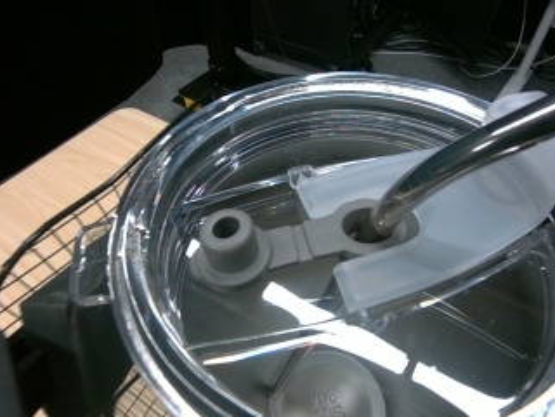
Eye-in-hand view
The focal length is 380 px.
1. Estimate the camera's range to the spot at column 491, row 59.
160.6 cm from the camera.
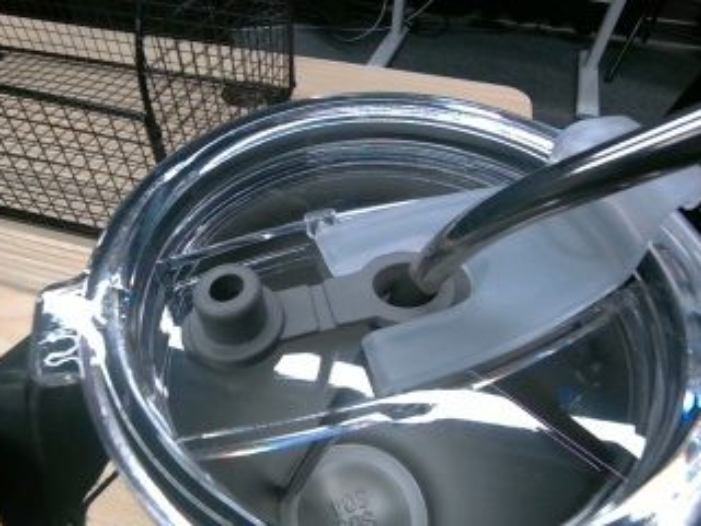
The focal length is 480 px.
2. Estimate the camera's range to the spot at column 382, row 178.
13.1 cm from the camera.
